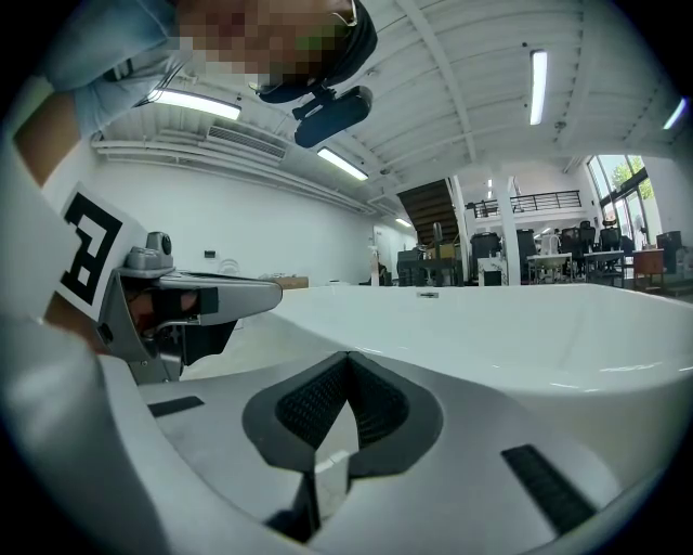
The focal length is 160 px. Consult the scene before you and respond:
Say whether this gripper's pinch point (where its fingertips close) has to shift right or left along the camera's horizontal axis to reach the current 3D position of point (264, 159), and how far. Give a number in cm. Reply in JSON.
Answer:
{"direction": "left", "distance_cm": 142.3}

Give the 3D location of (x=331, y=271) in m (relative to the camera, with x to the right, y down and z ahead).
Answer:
(-0.419, -0.040, 3.996)

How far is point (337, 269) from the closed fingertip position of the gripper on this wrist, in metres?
4.033

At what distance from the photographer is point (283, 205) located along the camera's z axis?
10.329ft

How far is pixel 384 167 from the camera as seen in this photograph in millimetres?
2775

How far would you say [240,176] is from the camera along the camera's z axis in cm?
243.4

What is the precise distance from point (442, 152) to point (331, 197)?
2.587 meters

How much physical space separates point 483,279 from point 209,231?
4440 mm

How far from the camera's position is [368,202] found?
4092mm

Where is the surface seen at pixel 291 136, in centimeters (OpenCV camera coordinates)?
(-91.9, -220.6, 210.3)

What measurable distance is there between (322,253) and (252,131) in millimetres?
2742

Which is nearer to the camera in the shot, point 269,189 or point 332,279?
point 269,189

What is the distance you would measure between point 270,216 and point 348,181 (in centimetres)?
197.8

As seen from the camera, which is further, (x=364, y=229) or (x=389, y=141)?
(x=364, y=229)

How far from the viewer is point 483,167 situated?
232.6cm

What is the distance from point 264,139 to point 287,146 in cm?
42.5

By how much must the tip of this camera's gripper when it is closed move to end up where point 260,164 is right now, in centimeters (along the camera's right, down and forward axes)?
(-151.6, -192.8, 220.7)

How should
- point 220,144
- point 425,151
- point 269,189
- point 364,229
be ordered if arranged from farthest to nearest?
point 364,229, point 269,189, point 425,151, point 220,144

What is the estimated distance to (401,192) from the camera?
390.7cm

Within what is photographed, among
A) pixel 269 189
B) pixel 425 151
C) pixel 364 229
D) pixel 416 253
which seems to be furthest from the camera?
pixel 364 229

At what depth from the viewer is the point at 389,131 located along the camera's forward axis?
6.921ft

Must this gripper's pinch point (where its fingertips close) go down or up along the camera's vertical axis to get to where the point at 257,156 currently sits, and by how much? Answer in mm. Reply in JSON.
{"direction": "up", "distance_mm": 1983}

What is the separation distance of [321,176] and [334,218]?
111.6 cm

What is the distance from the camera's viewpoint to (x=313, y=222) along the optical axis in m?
3.682

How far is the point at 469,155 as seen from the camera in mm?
2369

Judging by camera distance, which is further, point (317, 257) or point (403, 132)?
point (317, 257)

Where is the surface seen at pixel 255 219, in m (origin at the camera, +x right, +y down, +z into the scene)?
(-1.752, -1.001, 2.734)
